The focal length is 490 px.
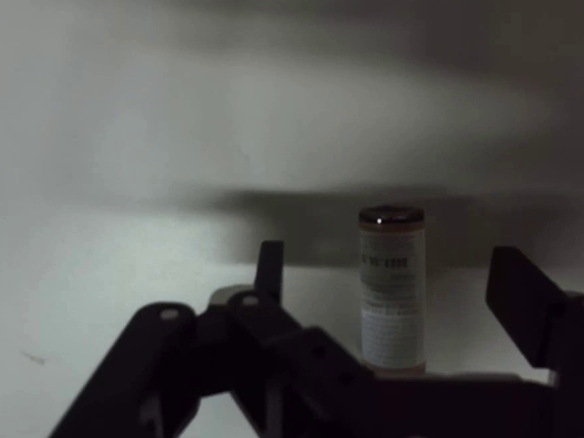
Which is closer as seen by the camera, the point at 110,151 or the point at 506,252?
the point at 506,252

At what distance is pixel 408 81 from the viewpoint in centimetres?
18.8

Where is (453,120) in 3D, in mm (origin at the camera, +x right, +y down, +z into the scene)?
(63, -39, 189)

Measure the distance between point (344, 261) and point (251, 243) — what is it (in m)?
0.038

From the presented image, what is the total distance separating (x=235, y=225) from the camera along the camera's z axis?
0.199 meters

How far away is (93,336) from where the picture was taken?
209 mm

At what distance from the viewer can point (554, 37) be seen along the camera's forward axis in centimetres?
18.4

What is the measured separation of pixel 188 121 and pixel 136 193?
36 mm

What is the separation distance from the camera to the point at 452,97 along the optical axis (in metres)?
0.188

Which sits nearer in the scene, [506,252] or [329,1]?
[506,252]

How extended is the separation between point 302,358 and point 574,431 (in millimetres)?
45

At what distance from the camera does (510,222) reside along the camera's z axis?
0.195m

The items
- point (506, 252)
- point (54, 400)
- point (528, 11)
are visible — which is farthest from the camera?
point (54, 400)

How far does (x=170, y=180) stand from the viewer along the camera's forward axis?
0.648 ft

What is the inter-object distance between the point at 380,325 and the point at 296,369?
106 mm

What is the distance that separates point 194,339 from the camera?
0.113 m

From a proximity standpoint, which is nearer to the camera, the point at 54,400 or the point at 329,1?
the point at 329,1

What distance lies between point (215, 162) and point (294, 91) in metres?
0.042

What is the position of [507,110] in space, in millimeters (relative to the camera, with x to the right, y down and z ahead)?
(83, -42, 188)

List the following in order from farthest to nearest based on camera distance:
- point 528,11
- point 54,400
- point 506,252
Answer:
1. point 54,400
2. point 528,11
3. point 506,252

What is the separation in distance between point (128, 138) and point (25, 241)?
61mm

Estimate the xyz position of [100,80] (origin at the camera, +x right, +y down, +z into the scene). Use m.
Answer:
(-0.075, -0.054, 0.192)

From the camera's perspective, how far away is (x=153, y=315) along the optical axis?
112mm
